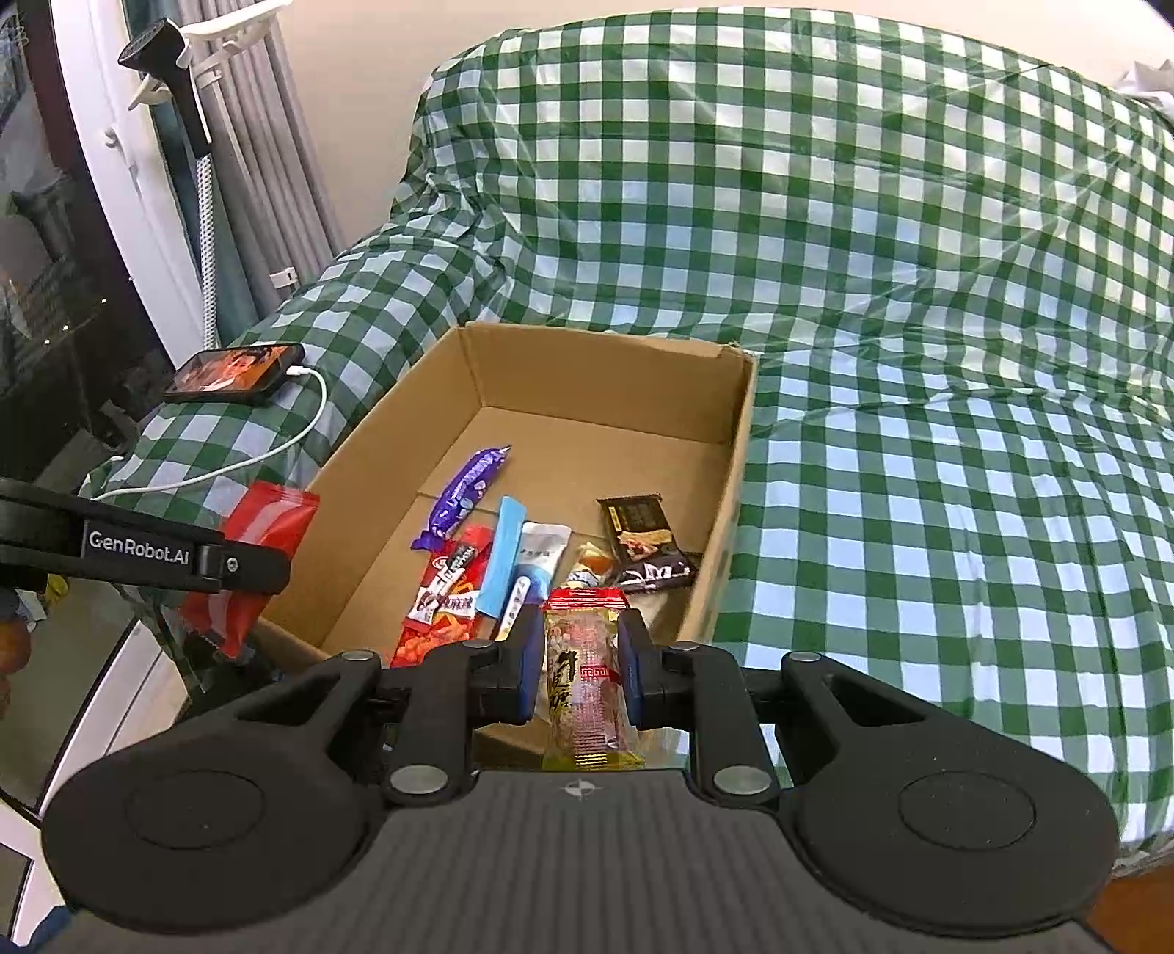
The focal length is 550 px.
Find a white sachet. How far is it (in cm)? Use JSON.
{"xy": [540, 551], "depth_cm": 42.1}
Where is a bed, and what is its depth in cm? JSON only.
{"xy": [918, 294], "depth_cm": 56.7}
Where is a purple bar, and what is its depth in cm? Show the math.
Location: (463, 496)
Edge pixels: (419, 550), (498, 447)
Size in pixels = √((498 - 419)² + (550 - 447)²) = 130 px
Physical size ≈ 11.0 cm
Distance from the camera = focal length · physical size / size in pixels = 550 · 11.0 / 130 = 46.5 cm
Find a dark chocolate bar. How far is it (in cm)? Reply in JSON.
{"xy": [646, 544], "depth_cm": 37.3}
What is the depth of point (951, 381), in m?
0.54
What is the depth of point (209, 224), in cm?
63.4
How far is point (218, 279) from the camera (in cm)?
74.8
